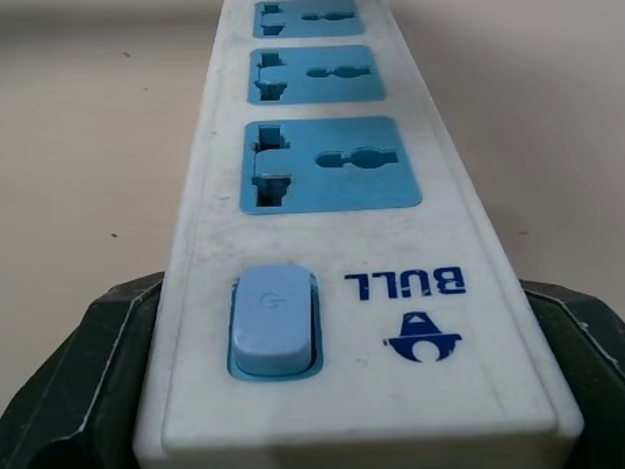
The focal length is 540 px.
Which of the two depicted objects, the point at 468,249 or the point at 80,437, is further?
the point at 468,249

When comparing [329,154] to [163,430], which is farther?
[329,154]

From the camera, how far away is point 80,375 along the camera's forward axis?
61 mm

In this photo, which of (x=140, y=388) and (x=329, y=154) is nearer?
(x=140, y=388)

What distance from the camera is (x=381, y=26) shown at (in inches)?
6.19

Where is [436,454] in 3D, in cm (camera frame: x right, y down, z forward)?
(1.5, 2.6, 6.3)

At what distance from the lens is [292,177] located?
0.322 ft

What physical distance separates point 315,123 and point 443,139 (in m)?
0.026

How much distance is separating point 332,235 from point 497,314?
27mm

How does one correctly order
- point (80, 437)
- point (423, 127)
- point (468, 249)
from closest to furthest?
point (80, 437) < point (468, 249) < point (423, 127)

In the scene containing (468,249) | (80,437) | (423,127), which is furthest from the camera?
(423,127)

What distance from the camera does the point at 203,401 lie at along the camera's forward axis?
0.063 metres

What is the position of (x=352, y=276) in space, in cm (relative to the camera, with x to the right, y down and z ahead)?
(0.6, 0.6, 7.8)

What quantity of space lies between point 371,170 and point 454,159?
0.017 m

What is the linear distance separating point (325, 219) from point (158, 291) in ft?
0.095

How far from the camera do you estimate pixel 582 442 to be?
2.61 inches

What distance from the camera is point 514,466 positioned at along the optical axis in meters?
0.065

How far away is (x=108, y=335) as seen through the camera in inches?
2.67

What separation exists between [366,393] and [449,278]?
2.2 centimetres

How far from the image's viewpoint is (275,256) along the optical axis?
0.082 meters

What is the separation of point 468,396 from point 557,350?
0.68 inches

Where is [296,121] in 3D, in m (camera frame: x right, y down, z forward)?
(-0.003, -0.024, 0.114)

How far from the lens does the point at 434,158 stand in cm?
10.3
